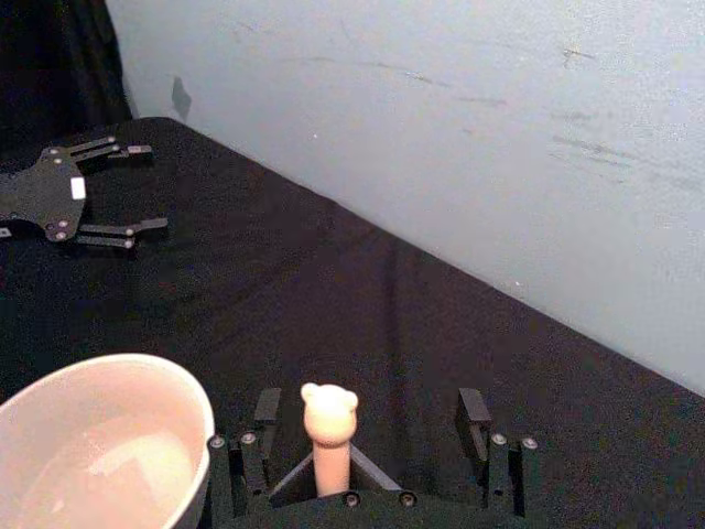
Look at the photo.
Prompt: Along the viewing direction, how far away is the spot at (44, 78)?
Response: About 784 mm.

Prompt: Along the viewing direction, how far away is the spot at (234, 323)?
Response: About 395 mm.

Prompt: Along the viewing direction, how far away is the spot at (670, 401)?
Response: About 334 mm.

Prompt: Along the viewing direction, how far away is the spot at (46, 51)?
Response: About 770 mm.

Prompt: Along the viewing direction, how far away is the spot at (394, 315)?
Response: About 405 mm.

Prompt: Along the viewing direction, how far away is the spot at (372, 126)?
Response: About 465 mm.

